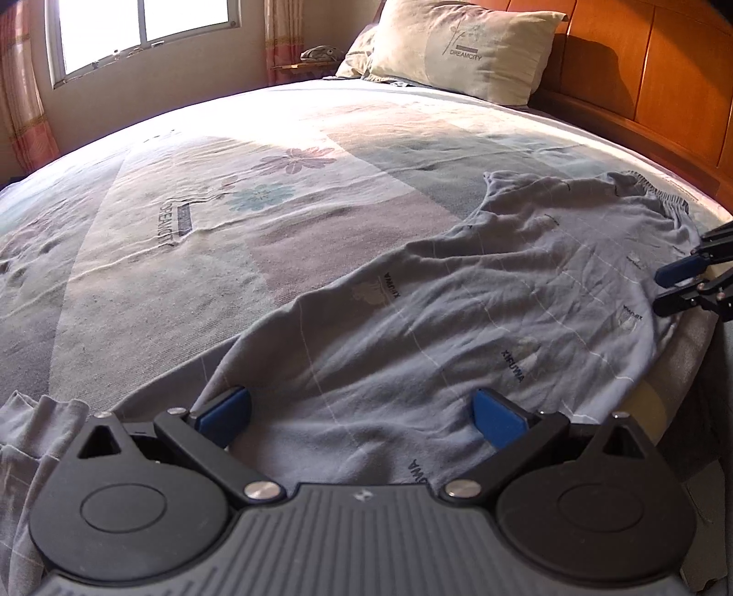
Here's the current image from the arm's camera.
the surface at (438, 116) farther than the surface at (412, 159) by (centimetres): 19.4
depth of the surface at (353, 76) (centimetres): 129.3
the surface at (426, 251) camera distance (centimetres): 22.1
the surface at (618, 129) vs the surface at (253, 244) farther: surface at (618, 129)
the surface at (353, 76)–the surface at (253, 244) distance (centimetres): 144.6
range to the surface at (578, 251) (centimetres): 24.2
